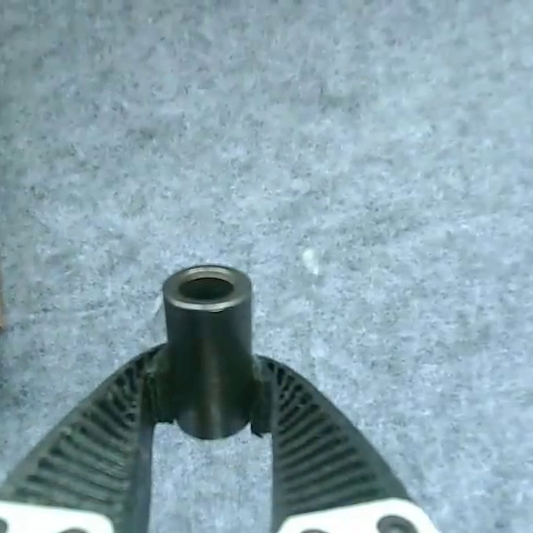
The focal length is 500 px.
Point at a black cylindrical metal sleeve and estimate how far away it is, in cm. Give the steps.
Position in the image: (195, 354)
Endpoints: (206, 265), (212, 437)
Span in pixels = sqrt((212 - 206)**2 + (437 - 265)**2) = 172 px
Real span ~ 3.9 cm
Distance from the camera = focal length * real span / span in pixels = 500 * 3.9 / 172 = 11.3 cm
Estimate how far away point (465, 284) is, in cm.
16.5
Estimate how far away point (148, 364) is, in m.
0.11
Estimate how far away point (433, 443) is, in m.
0.16
